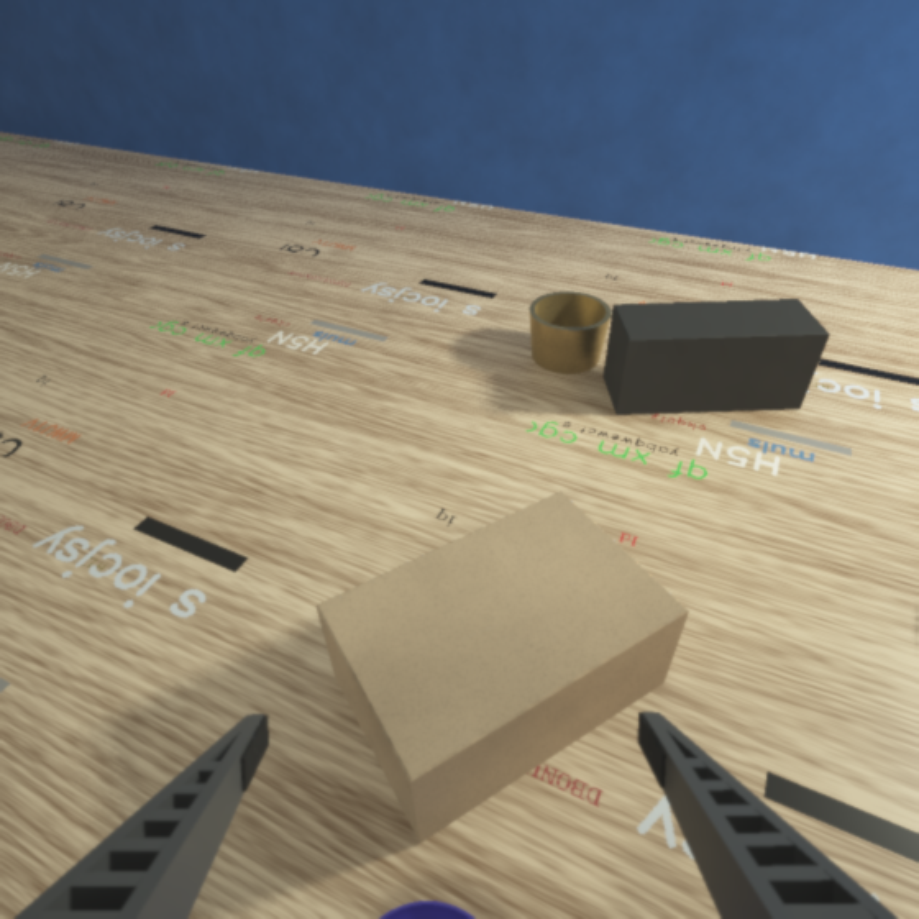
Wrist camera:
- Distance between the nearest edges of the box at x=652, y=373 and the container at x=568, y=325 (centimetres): 1
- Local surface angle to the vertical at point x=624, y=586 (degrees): 90
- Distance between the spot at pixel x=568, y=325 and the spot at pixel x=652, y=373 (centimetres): 11
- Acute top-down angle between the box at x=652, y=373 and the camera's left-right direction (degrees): 2
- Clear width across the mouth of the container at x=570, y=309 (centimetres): 5
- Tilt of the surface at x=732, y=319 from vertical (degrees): 90
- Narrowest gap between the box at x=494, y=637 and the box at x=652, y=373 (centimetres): 14
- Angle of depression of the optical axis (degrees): 41
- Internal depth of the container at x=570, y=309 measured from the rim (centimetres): 3
